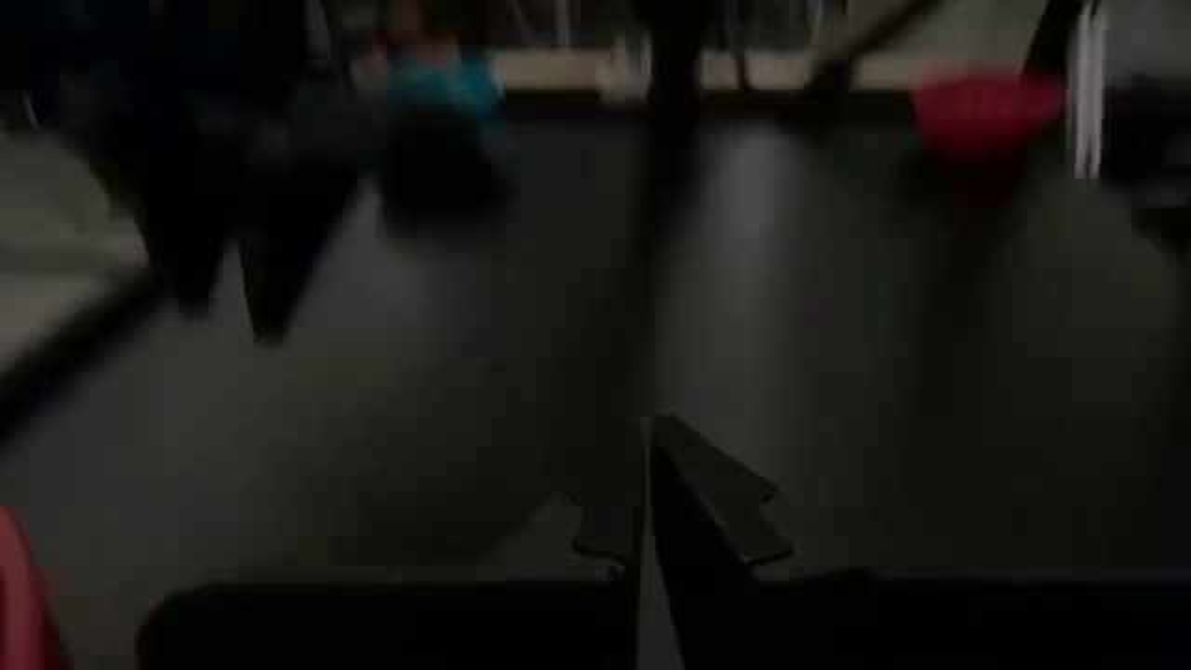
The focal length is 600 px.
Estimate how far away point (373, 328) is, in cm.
38.8
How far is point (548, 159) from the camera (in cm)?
57.0
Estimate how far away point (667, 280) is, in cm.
41.7
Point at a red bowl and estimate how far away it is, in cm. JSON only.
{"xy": [981, 112], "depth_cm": 52.1}
